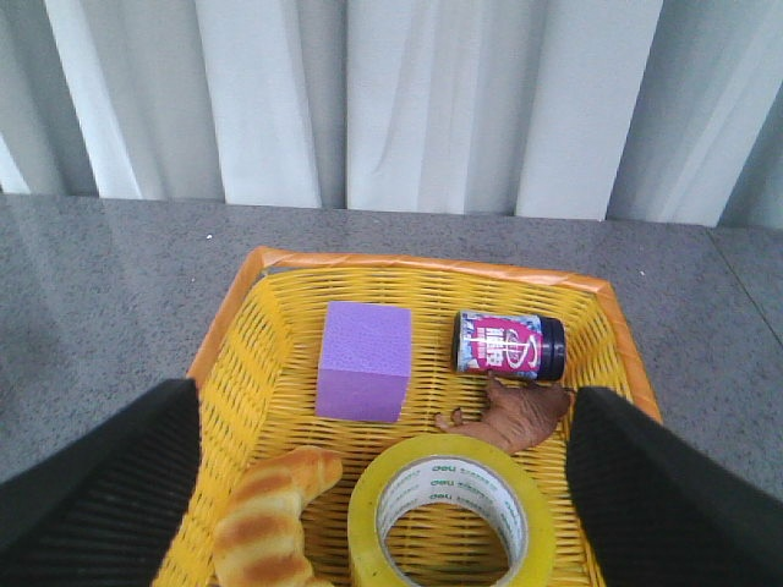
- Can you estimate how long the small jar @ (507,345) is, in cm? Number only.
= 8.1
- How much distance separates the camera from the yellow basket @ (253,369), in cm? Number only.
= 42.8
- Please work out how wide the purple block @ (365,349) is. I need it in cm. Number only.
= 5.8
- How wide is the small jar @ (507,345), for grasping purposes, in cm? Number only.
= 4.3
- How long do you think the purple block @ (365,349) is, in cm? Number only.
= 8.2
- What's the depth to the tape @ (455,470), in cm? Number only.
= 36.0
